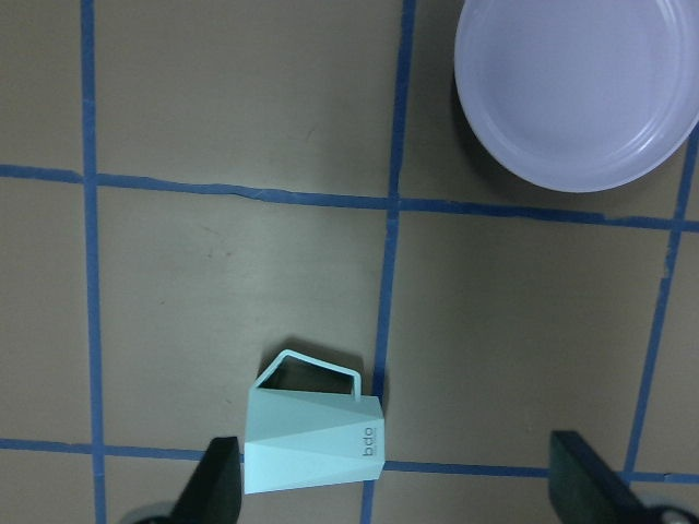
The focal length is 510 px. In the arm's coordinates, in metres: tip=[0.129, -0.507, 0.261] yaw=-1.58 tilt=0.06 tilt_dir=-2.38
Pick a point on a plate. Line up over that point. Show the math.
Plate: pixel (579, 92)
Spot straight below the gripper: (355, 282)
Gap right in the picture ~ 0.179 m
Gap up in the picture ~ 0.150 m
Picture right, in the arm's axes = (cos(yaw), sin(yaw)) = (cos(-1.58), sin(-1.58)) = (-0.009, -1.000)
Picture up, in the arm's axes = (-sin(yaw), cos(yaw)) = (1.000, -0.009)
Move = gap right * picture right + gap up * picture up = 0.179 * (-0.009, -1.000) + 0.150 * (1.000, -0.009) = (0.148, -0.180) m
New position = tip + move = (0.129, -0.507) + (0.148, -0.180) = (0.277, -0.687) m
Distance to move = sqrt(0.148**2 + (-0.180)**2) = 0.233 m
Lined up before moving (within 0.02 m)? 0.233 >= 0.02, so no
